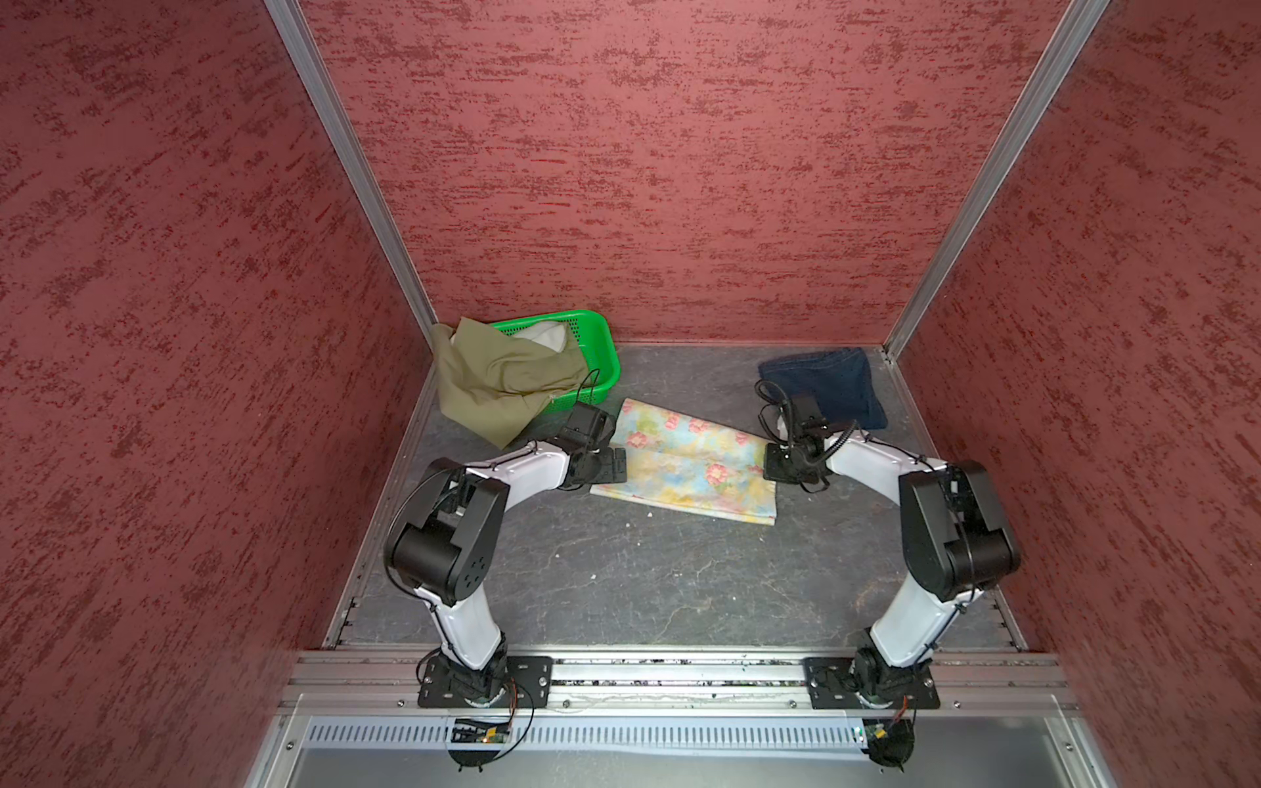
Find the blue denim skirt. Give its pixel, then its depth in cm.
(846, 387), 111.0 cm
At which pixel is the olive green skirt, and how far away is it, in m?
(494, 382), 1.141 m
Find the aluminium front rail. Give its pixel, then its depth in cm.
(588, 681), 76.6 cm
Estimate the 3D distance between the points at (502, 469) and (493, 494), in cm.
6.4
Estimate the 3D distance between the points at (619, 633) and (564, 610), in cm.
10.3
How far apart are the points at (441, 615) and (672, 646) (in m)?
0.41
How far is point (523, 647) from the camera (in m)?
0.80
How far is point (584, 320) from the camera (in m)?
1.18
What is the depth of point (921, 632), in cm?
57.7
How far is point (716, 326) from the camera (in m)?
1.23
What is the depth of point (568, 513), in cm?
93.9
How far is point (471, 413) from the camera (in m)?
0.97
